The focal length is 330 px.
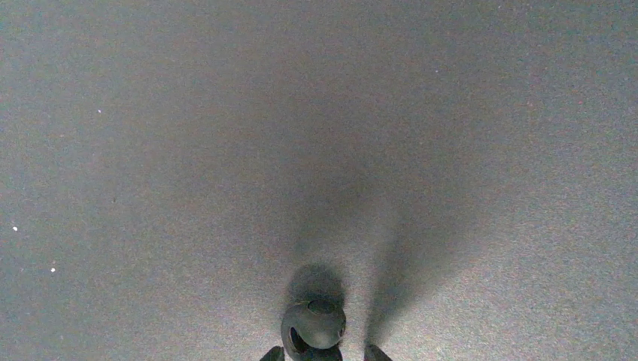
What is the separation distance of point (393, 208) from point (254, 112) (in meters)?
0.06

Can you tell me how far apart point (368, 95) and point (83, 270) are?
0.429ft

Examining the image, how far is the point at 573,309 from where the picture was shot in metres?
0.10

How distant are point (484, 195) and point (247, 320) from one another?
9.4 centimetres

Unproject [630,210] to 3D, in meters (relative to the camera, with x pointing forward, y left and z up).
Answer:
(0.098, -0.096, -0.009)

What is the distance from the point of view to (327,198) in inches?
4.44

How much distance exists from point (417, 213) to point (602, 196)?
5.5 cm

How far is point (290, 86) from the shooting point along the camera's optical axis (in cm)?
11.2

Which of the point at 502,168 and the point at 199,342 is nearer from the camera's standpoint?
the point at 502,168

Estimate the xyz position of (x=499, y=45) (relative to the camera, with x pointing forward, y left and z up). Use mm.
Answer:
(100, -57, 42)

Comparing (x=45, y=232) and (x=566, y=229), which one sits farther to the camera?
(x=45, y=232)

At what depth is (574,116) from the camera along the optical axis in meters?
0.10

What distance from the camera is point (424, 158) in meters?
0.11

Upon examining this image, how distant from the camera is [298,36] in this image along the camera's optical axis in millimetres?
110

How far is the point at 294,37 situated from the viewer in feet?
0.36

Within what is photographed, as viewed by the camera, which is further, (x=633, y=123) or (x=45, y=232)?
(x=45, y=232)

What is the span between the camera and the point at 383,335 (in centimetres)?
11.3
